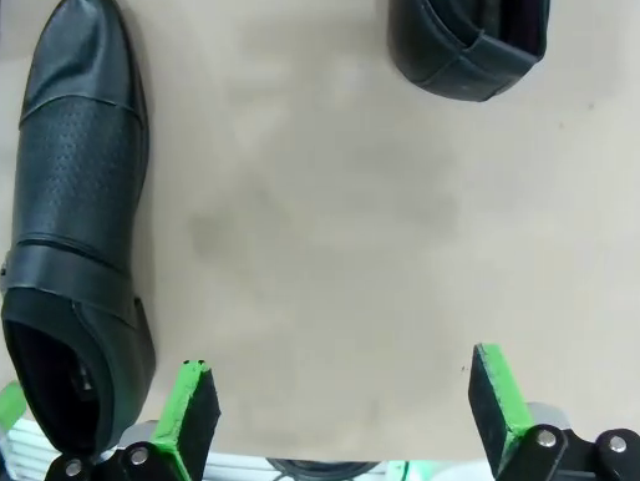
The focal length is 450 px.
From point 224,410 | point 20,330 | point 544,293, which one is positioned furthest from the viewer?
point 224,410

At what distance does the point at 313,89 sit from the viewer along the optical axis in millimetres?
243

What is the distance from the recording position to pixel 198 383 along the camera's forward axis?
121 mm

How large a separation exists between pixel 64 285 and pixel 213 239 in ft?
0.340

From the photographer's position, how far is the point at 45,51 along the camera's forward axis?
0.674ft

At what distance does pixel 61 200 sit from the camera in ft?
0.640

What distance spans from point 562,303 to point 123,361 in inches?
11.31

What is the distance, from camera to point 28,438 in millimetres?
526

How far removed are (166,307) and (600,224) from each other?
0.302 metres

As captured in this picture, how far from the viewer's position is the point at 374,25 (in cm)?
23.0

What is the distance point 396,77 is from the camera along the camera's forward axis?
240 mm

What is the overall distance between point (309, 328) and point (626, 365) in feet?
0.892

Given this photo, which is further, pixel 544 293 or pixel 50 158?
pixel 544 293

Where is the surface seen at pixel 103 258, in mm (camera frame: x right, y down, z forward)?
(-107, 8, 206)

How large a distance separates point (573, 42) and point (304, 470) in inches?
21.03

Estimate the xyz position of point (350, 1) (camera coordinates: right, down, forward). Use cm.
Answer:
(1.6, -13.2, 22.6)

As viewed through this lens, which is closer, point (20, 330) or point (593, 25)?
point (20, 330)

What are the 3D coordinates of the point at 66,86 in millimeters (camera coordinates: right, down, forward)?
(-134, -82, 203)

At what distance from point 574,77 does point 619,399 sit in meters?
0.280

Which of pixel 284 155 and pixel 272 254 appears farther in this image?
pixel 272 254

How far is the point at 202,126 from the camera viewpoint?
24.9 centimetres

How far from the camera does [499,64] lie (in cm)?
15.0

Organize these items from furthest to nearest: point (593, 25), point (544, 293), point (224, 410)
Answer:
point (224, 410) → point (544, 293) → point (593, 25)
